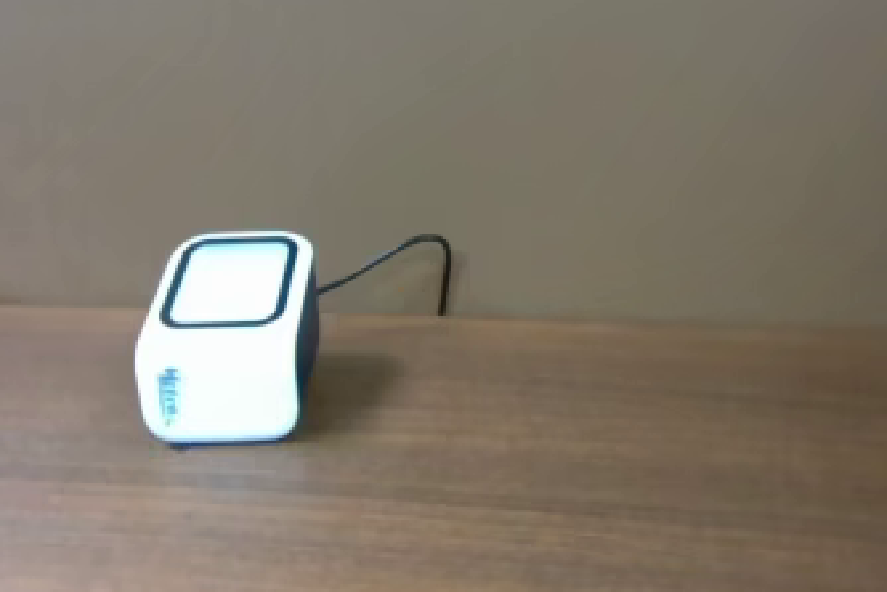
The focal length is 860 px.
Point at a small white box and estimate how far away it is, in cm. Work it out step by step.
Position in the image: (227, 343)
Opposite edges: (139, 338), (317, 338)
Span in pixels = 317 - 139 = 178 px
Actual span: about 9.7 cm
Distance = focal length * actual span / span in pixels = 860 * 9.7 / 178 = 46.9 cm
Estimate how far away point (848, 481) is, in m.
0.445
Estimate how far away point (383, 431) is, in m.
0.500
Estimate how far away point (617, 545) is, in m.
0.403
